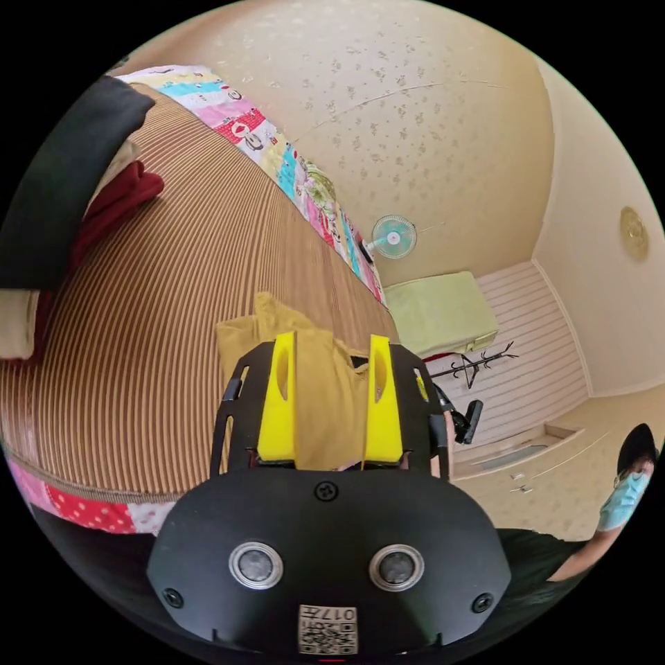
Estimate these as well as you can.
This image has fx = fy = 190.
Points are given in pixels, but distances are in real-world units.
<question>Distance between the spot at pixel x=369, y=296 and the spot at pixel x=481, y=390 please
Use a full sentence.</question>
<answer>The real-world distance between the spot at pixel x=369, y=296 and the spot at pixel x=481, y=390 is approximately 2.20 meters.</answer>
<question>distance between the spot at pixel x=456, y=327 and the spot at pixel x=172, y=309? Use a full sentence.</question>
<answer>The straight-line distance between the spot at pixel x=456, y=327 and the spot at pixel x=172, y=309 is 2.51 meters.</answer>
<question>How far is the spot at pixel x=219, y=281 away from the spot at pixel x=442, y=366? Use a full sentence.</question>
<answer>distance from the spot at pixel x=219, y=281 to the spot at pixel x=442, y=366 is roughly 2.73 meters</answer>
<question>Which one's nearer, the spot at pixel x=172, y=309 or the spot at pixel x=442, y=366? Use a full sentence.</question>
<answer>Of the two, the spot at pixel x=172, y=309 and the spot at pixel x=442, y=366, the one nearest the camera is the spot at pixel x=172, y=309.</answer>
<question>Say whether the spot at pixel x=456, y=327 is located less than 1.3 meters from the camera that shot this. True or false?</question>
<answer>False</answer>
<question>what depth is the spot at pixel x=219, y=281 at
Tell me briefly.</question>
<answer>The spot at pixel x=219, y=281 sits 0.30 meters from the camera.</answer>
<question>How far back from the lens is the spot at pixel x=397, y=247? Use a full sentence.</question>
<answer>The spot at pixel x=397, y=247 has a depth from the camera of 1.48 meters.</answer>
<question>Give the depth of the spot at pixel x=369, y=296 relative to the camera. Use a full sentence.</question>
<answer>The spot at pixel x=369, y=296 is at a depth of 1.21 meters.</answer>
